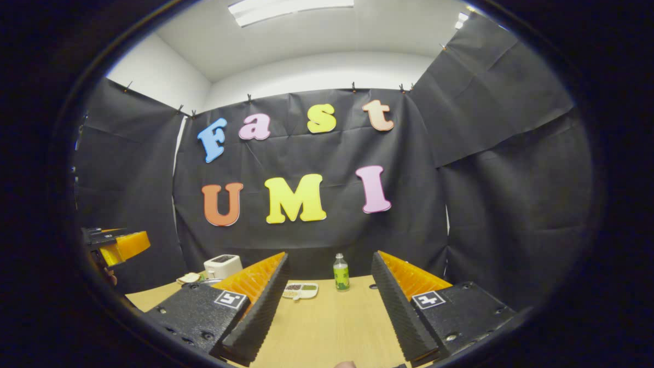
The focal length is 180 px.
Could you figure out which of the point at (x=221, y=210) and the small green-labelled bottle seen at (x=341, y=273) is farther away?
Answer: point at (x=221, y=210)
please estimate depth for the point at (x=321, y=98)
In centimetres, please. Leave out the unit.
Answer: 124.2
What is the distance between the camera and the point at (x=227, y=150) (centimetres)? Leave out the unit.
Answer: 108.6
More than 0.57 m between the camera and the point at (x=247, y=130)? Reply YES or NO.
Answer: YES
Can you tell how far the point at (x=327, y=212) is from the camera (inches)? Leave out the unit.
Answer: 39.7
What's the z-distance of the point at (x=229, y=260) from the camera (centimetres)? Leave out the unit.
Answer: 69.7
